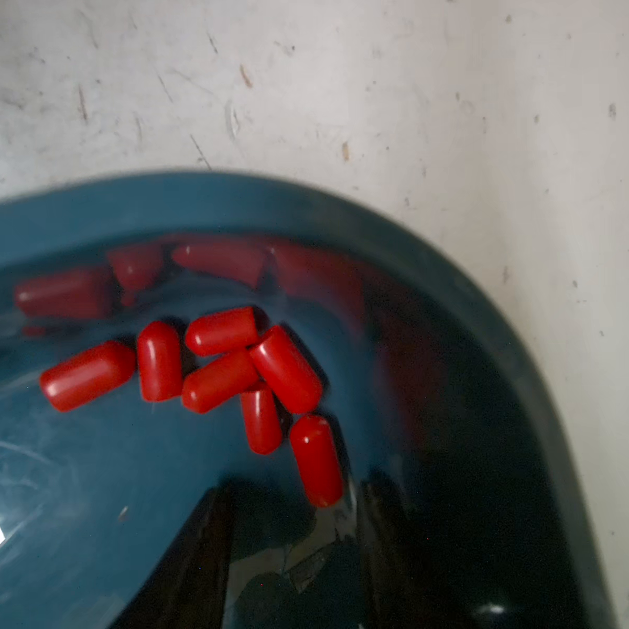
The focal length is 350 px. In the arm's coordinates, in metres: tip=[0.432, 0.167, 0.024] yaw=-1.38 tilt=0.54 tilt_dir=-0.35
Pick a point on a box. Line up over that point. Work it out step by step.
Box: at (82, 503)
Going straight down, the gripper lands at: (278, 497)
Offset right in the picture: about -0.051 m
Offset up in the picture: about 0.004 m
Picture right, in the arm's axes = (cos(yaw), sin(yaw)) = (cos(-1.38), sin(-1.38)) = (0.190, -0.982)
Picture up, in the arm's axes = (-sin(yaw), cos(yaw)) = (0.982, 0.190)
Move = offset right * picture right + offset up * picture up = -0.051 * (0.190, -0.982) + 0.004 * (0.982, 0.190) = (-0.006, 0.051) m
Target = tip + move = (0.432, 0.167) + (-0.006, 0.051) = (0.426, 0.218) m
Length of the move = sqrt((-0.006)^2 + 0.051^2) = 0.051 m
Lined up before the move (within 0.02 m)? 0.051 >= 0.02, so no
